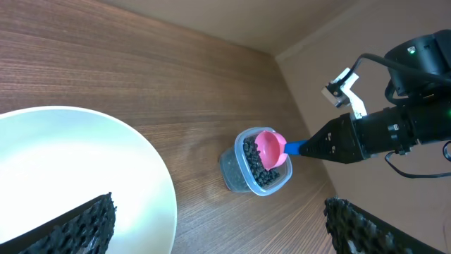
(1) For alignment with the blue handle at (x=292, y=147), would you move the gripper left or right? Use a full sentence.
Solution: To grasp the blue handle at (x=292, y=147), the jaws have to slide right.
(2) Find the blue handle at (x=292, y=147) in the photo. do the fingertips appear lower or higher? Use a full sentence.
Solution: The fingertips are lower in the photo.
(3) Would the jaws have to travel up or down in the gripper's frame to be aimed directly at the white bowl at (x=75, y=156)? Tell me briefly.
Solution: Shift down.
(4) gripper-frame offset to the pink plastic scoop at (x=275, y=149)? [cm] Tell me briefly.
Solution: Move 9.5 cm right, 16.0 cm down and 30.9 cm forward.
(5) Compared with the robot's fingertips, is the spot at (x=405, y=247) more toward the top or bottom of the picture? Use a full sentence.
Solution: The spot at (x=405, y=247) is nearer the bottom of the picture than the robot's fingertips.
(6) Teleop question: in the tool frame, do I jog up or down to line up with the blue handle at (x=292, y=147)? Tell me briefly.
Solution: You'd move down.
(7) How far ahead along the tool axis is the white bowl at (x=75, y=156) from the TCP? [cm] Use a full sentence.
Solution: Counting only the direction the gripper points, the white bowl at (x=75, y=156) is ahead of the jaw tips by 12.3 cm.
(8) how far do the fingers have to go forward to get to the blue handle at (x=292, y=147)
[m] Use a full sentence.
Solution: In the pointing direction, the distance still to close between the jaws and the blue handle at (x=292, y=147) is 0.287 m.
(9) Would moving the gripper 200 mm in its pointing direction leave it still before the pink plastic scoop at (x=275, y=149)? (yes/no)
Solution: yes
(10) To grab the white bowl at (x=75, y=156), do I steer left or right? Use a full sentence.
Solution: To center on the white bowl at (x=75, y=156), the arm must translate left.
